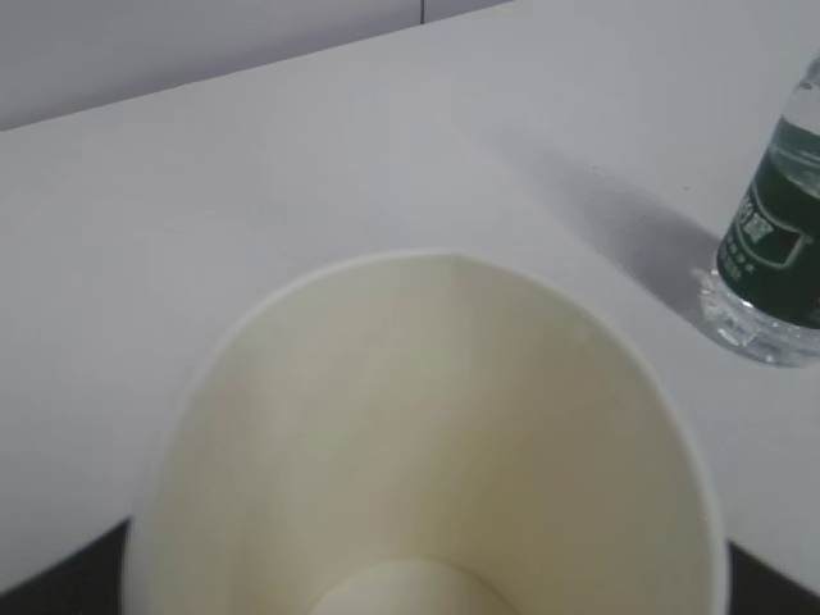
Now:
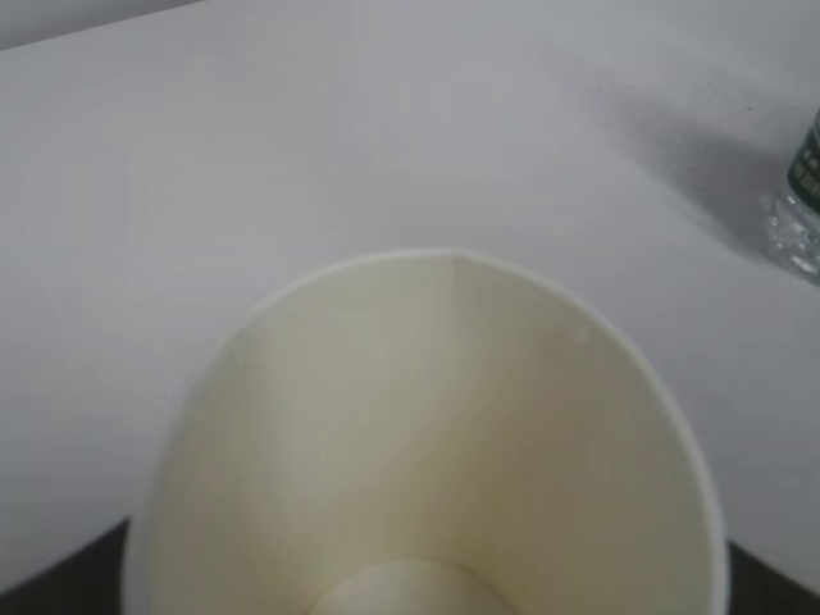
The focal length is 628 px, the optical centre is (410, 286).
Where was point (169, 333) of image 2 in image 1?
[126, 403]
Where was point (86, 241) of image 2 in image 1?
[56, 314]
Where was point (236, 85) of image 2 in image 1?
[210, 163]
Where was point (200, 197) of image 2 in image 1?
[167, 271]
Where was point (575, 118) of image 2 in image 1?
[525, 194]
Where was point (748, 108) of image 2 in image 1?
[688, 184]
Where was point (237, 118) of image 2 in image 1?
[209, 195]
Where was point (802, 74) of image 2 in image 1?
[742, 151]
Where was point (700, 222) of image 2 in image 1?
[634, 294]
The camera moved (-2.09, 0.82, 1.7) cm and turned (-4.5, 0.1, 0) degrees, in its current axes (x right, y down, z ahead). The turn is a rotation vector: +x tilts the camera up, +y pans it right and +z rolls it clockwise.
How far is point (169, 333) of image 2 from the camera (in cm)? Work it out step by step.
In image 1: (126, 403)
Lens distortion: small
With the camera's turn undone = (126, 403) rotated by (4.5, -0.1, 0) degrees = (128, 353)
Shift in x = 128 − 169 = -41 px
Pixels from centre = 128 − 410 = -282 px
Depth = (focal length × move right − pixels from centre × move ahead) ÷ shift = (628 × (-2.09) − (-282) × 1.7) ÷ (-41) = (-1312.52 − (-479.4)) ÷ (-41) = -833.12 ÷ (-41) = 20.3 cm
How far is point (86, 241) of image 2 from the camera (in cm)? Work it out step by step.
In image 1: (56, 314)
Lens distortion: small
With the camera's turn undone = (56, 314) rotated by (4.5, -0.1, 0) degrees = (55, 265)
Shift in x = 55 − 86 = -31 px
Pixels from centre = 55 − 410 = -355 px
Depth = (focal length × move right − pixels from centre × move ahead) ÷ shift = (628 × (-2.09) − (-355) × 1.7) ÷ (-31) = (-1312.52 − (-603.5)) ÷ (-31) = -709.02 ÷ (-31) = 22.9 cm
